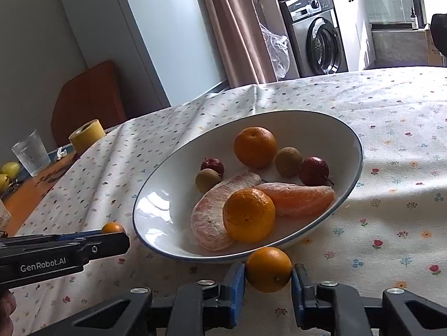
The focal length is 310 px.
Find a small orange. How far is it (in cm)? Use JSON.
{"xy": [268, 269], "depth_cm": 12.8}
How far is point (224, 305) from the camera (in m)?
0.094
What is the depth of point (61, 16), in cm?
102.7
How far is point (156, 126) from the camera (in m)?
0.551
